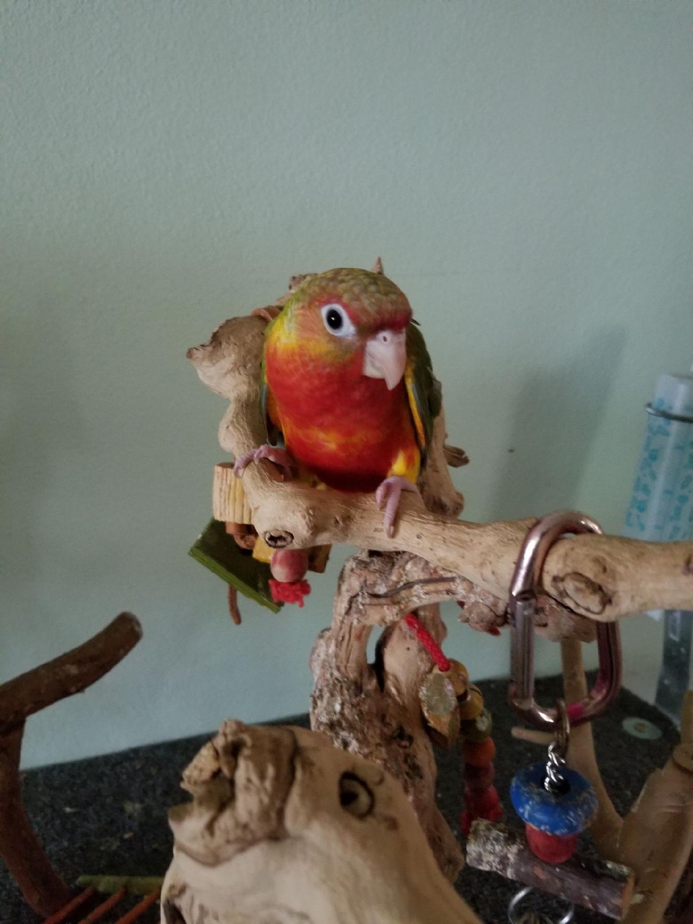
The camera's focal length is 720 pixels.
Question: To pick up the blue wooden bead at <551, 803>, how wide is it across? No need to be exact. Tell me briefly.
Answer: roughly 32 mm

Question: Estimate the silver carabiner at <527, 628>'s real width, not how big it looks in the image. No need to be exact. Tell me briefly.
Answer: The silver carabiner at <527, 628>: about 35 mm.

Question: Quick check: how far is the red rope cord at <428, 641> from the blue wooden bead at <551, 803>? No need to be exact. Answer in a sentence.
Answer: It comes to 86 mm.

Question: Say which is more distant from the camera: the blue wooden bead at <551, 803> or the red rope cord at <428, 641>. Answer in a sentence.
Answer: The red rope cord lies farther out.

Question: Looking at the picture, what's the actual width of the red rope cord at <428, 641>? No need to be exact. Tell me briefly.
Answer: Close to 6 mm.

